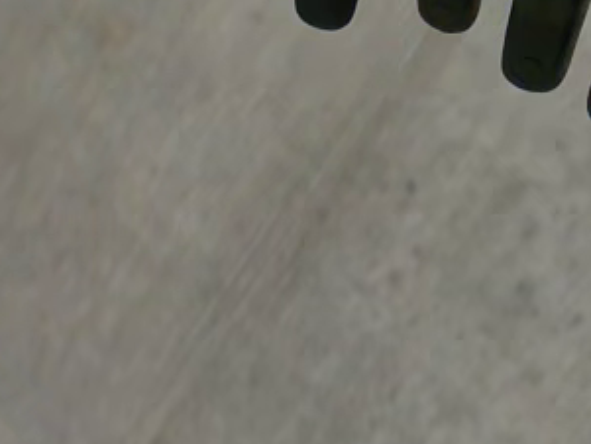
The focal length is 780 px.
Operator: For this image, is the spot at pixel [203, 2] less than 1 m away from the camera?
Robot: Yes
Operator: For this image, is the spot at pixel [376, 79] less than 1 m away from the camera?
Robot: Yes
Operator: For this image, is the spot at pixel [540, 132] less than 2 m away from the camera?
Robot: Yes
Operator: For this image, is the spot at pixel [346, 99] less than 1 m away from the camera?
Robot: Yes
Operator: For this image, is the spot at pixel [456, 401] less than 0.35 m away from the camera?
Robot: No
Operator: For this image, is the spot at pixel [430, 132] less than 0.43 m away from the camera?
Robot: No
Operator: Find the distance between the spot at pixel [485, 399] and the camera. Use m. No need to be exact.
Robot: Depth: 0.61 m.
